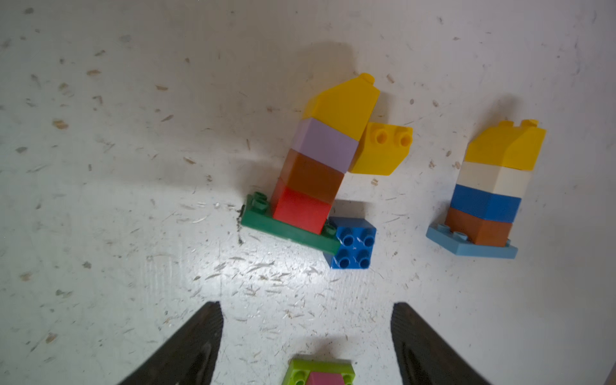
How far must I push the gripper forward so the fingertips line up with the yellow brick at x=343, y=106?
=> 6.5 cm
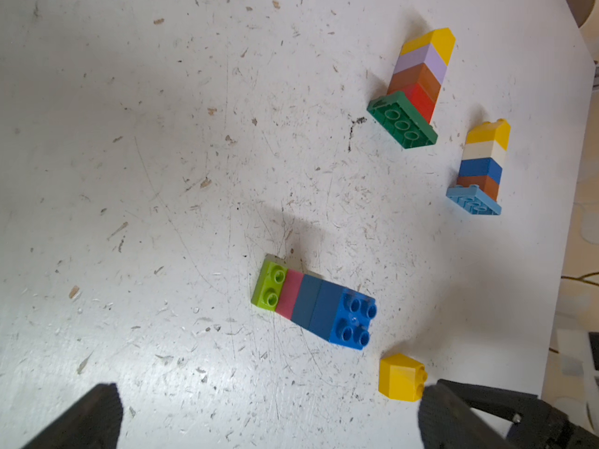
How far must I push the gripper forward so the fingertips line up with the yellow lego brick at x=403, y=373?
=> 14.2 cm
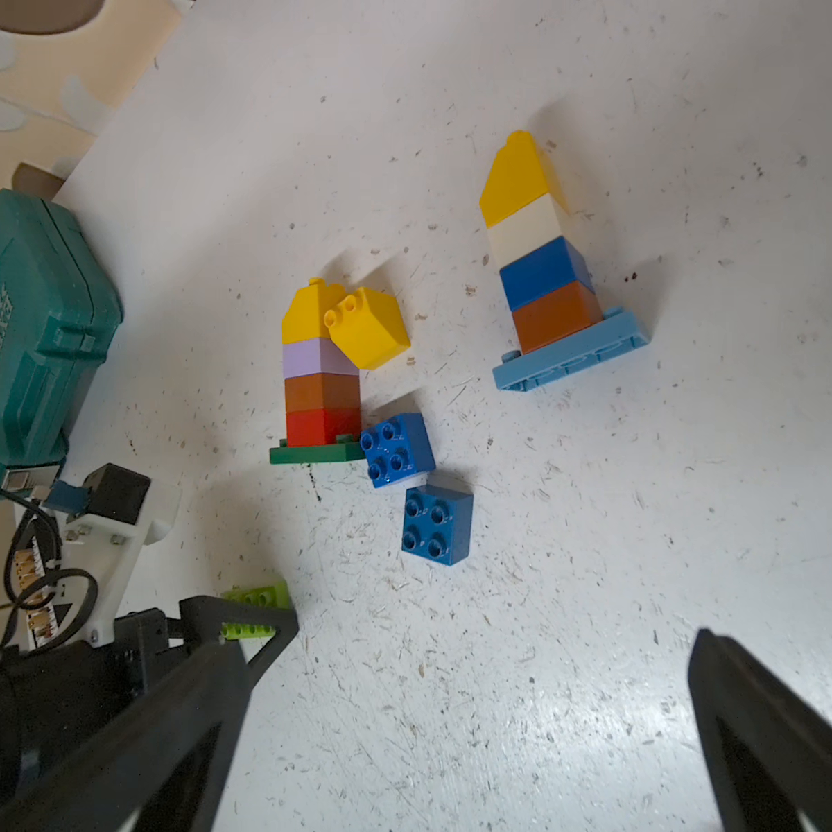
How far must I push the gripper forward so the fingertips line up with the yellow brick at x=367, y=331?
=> 18.8 cm
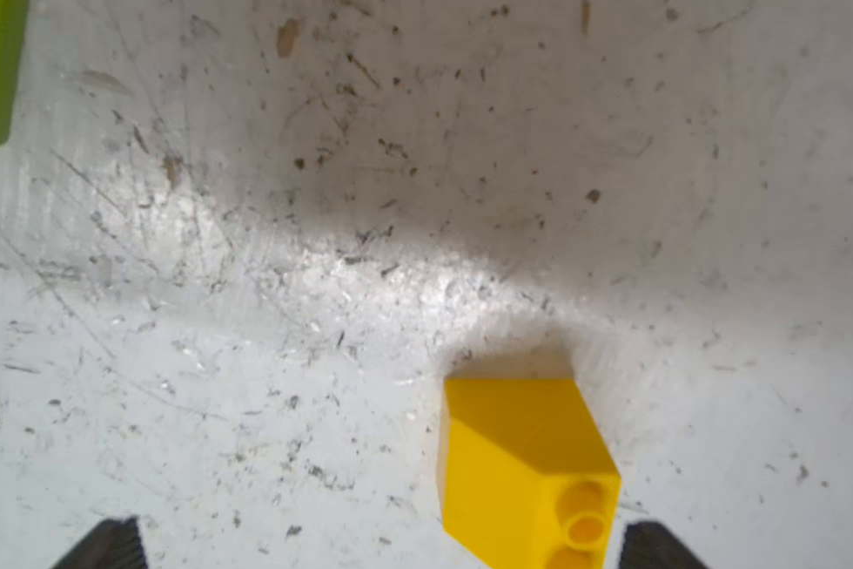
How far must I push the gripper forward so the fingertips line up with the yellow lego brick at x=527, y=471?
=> 1.9 cm
